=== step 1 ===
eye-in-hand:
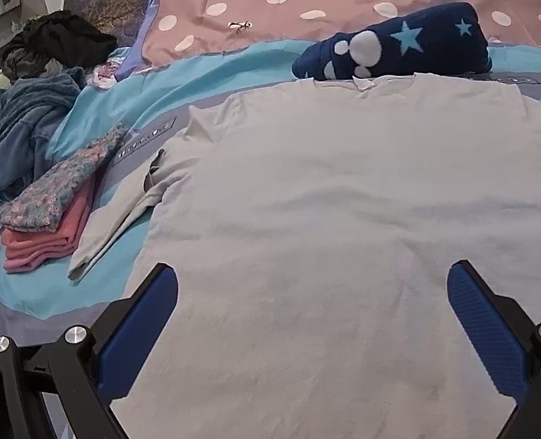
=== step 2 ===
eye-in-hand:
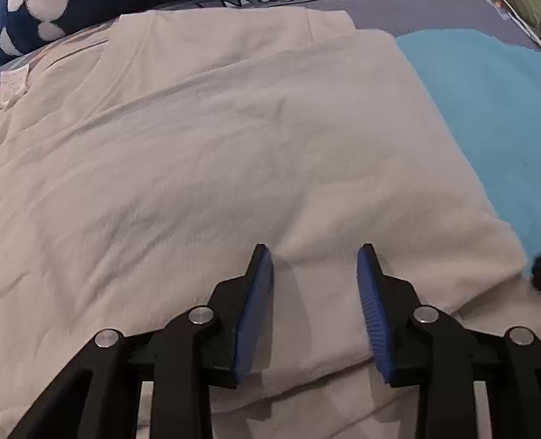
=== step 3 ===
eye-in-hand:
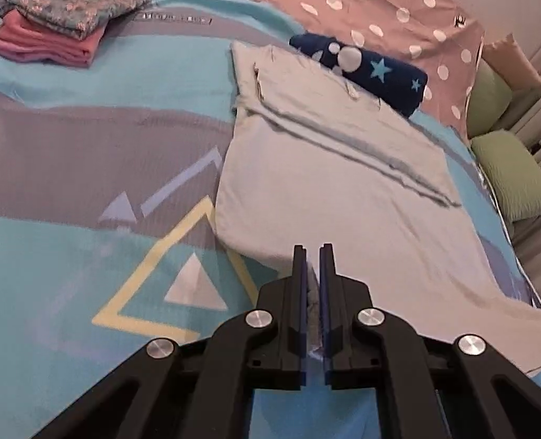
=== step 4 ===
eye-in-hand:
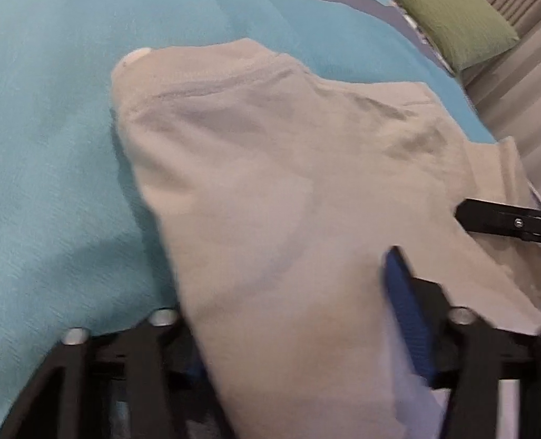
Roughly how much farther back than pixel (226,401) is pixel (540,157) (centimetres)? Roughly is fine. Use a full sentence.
In this image, pixel (540,157) is behind pixel (226,401) by roughly 79 centimetres.
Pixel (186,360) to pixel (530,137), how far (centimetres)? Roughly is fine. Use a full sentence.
The distance from pixel (186,360) to pixel (530,137) is 130 centimetres.
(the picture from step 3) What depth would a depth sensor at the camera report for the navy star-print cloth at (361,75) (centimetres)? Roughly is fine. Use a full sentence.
Relative to the camera, the navy star-print cloth at (361,75) sits at a depth of 68 centimetres.
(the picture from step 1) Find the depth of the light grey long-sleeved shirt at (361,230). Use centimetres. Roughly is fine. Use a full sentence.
From the lens, the light grey long-sleeved shirt at (361,230) is about 25 centimetres away.
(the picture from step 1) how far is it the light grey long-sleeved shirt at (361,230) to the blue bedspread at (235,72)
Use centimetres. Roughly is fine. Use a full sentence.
The estimated distance from the blue bedspread at (235,72) to the light grey long-sleeved shirt at (361,230) is 54 centimetres.
